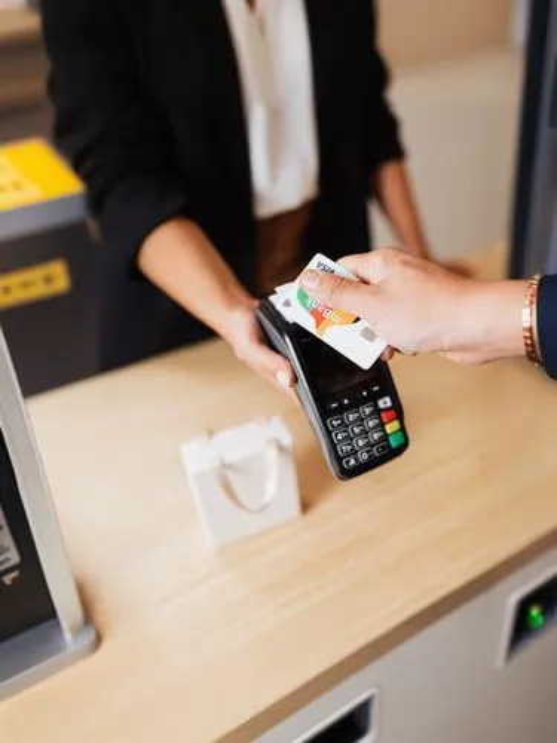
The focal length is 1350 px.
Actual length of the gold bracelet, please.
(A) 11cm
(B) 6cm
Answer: (B)
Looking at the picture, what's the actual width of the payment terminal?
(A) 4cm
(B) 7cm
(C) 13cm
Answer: (B)
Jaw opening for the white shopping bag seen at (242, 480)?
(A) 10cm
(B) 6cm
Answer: (A)
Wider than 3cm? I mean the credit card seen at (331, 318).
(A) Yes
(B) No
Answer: (A)
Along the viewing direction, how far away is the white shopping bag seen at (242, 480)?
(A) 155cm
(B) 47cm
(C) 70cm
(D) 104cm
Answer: (D)
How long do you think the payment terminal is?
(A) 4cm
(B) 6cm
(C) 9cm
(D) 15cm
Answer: (D)
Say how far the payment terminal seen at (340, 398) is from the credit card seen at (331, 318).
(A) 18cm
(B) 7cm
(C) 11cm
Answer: (B)
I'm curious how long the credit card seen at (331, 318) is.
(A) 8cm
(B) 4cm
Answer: (A)
